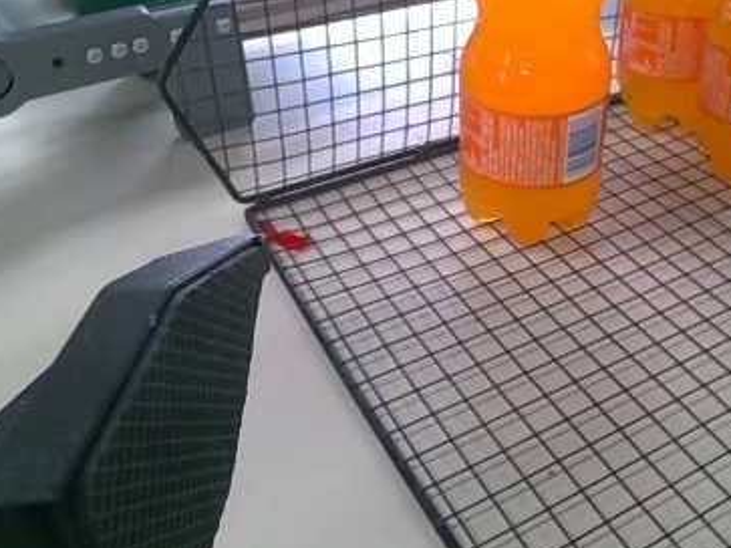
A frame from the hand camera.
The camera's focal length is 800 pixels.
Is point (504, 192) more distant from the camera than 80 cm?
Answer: No
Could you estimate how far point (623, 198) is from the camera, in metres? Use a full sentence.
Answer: Point (623, 198) lies at roughly 0.363 m from the camera.
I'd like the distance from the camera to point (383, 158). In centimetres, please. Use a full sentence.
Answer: Looking through the camera, point (383, 158) is about 40.3 cm away.
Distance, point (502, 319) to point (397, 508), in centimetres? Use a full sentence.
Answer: The estimated distance from point (397, 508) to point (502, 319) is 9.1 cm.
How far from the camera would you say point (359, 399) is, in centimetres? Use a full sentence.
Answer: Point (359, 399) sits 28.2 cm from the camera.
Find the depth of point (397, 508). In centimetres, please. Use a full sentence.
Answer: The range from the camera to point (397, 508) is 24.8 cm.
